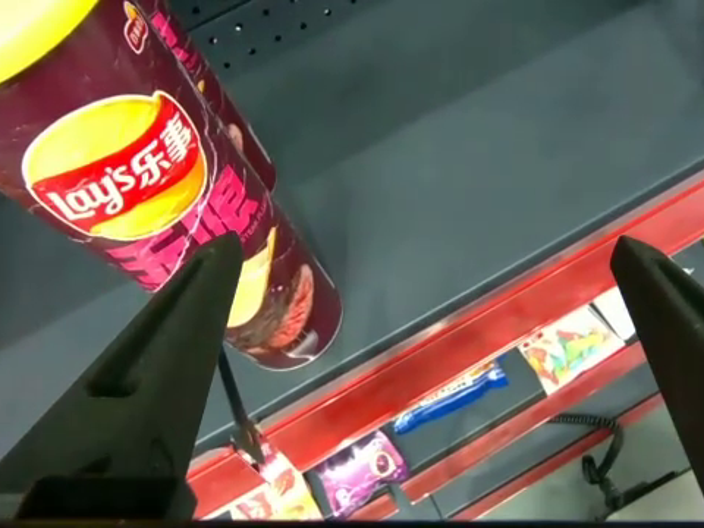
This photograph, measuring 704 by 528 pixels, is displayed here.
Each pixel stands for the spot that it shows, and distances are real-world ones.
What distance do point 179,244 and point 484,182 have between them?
0.20 metres

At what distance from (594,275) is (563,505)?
86.8 cm

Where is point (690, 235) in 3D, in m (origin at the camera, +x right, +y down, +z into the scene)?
(0.209, -0.018, 0.283)

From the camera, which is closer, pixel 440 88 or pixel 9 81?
pixel 9 81

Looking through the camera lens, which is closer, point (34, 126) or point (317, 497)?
point (34, 126)

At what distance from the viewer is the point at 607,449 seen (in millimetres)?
943

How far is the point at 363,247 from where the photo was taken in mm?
310

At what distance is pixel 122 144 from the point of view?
0.14m

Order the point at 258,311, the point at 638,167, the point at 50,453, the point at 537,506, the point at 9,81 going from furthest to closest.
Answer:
the point at 537,506, the point at 638,167, the point at 258,311, the point at 9,81, the point at 50,453

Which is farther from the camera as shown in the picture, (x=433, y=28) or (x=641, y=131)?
(x=433, y=28)

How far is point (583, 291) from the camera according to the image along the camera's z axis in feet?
0.92

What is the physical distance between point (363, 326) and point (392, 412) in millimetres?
56

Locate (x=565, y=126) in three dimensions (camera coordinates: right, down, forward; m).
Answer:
(0.143, -0.092, 0.315)

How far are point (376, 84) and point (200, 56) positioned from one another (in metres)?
0.15

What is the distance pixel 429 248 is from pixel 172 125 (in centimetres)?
18.0

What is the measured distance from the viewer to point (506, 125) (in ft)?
1.08

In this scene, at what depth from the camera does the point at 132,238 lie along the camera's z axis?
0.546ft

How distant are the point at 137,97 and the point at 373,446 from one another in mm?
574

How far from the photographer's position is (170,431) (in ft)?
0.30

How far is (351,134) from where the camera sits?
0.36m

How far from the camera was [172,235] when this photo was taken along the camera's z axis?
17.3cm

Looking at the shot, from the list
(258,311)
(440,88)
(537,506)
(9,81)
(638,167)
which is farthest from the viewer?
(537,506)

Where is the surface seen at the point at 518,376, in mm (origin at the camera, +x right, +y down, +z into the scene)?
(224, 152, 633)
